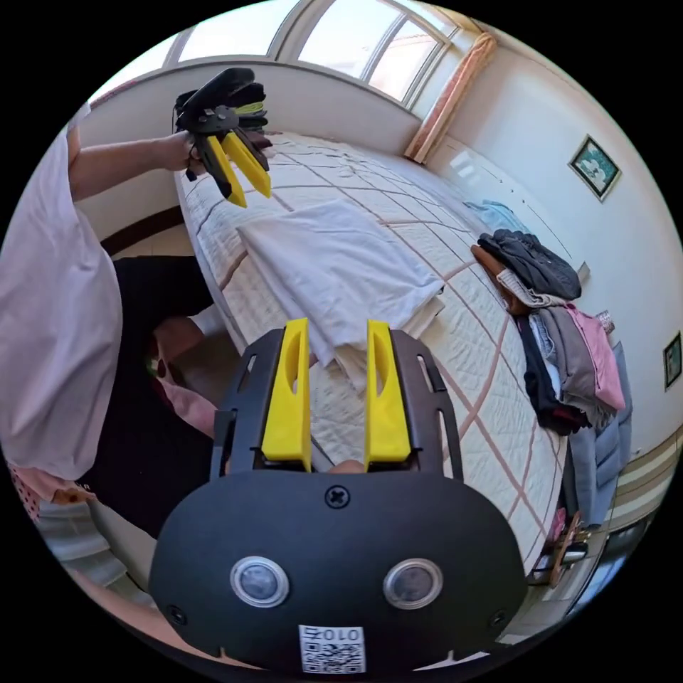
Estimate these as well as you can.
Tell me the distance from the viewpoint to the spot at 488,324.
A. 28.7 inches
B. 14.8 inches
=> B
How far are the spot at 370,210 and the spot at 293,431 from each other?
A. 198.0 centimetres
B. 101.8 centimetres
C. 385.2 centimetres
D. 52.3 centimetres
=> D
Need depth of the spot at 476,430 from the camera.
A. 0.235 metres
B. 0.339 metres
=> A
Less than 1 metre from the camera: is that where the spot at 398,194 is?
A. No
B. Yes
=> B
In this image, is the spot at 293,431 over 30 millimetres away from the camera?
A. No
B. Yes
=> B
